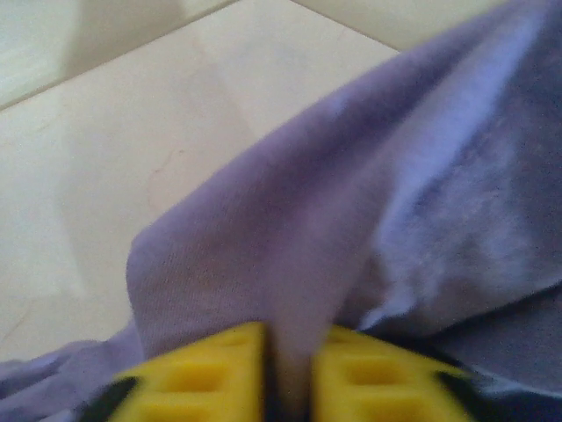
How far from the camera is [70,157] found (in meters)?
0.413

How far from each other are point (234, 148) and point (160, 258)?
357mm

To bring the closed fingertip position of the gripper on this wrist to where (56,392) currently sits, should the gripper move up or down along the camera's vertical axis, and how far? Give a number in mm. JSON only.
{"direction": "down", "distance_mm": 97}

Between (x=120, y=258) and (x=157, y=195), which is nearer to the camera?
(x=120, y=258)

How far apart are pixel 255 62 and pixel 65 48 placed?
0.274 meters

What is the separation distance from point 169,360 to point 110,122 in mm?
455

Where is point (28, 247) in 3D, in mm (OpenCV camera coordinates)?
(-255, 37, 345)

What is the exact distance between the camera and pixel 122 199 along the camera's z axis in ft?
1.262

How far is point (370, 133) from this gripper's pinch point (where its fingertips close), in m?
0.060

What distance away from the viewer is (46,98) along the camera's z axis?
0.469 m

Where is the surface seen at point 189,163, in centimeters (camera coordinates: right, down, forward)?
(-11.2, -5.6, 41.9)

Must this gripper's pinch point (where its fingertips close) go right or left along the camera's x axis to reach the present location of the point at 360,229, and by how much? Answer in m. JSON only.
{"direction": "right", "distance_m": 0.018}

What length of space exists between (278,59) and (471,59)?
1.668 ft

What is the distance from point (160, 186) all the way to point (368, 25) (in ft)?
1.644

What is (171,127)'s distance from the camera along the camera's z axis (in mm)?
453

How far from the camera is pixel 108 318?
31.1 cm

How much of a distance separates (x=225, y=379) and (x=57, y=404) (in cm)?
26.0

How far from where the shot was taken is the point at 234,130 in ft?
1.497

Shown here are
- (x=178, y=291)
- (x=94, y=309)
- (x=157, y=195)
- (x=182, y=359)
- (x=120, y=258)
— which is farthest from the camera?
(x=157, y=195)

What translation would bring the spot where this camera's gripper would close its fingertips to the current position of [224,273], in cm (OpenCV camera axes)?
(-1.7, -1.7, 0.3)

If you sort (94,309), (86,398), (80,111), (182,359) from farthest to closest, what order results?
(80,111)
(94,309)
(86,398)
(182,359)

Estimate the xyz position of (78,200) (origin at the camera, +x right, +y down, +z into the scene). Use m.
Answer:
(-0.225, -0.011, 0.379)

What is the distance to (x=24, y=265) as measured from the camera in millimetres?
334

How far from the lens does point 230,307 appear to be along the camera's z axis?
0.312 ft

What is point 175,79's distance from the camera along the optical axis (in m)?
0.509

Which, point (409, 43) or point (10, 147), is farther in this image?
point (409, 43)

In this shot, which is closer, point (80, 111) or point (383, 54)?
point (80, 111)
